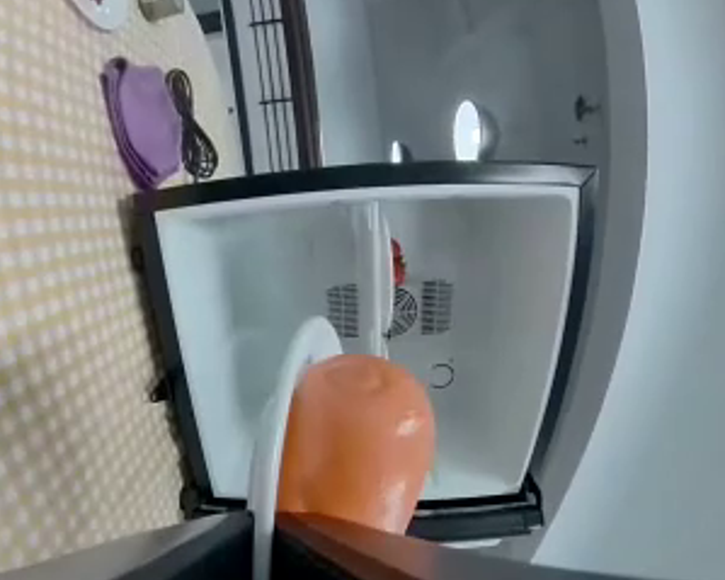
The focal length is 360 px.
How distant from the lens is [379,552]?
7.5cm

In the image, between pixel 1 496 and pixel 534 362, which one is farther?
pixel 534 362

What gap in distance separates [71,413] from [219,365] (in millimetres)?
226

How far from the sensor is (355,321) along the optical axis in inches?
21.09

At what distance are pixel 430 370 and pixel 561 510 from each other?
1.55 metres

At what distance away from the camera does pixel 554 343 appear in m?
0.35

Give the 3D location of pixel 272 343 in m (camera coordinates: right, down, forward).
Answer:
(-0.131, 0.079, 0.527)

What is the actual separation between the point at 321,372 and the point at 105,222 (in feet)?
0.85

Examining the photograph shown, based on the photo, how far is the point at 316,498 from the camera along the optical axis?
103mm

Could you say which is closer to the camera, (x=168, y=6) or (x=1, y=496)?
(x=1, y=496)

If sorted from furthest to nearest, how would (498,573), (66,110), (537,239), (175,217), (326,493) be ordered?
(537,239)
(175,217)
(66,110)
(326,493)
(498,573)

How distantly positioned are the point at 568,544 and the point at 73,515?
2243mm

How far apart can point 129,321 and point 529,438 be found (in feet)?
1.41

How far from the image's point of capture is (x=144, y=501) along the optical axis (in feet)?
0.88

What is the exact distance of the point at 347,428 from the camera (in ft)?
0.36

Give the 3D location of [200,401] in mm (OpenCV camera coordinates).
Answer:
(-167, 117, 344)

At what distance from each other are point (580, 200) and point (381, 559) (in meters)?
0.34

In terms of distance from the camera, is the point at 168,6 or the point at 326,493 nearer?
the point at 326,493

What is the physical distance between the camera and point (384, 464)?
110 millimetres

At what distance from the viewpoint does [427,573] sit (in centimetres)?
6.6

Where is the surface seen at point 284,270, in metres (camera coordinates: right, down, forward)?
(-0.106, -0.028, 0.502)

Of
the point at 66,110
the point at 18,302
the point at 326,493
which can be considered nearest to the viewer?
the point at 326,493

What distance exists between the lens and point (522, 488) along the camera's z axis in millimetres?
394
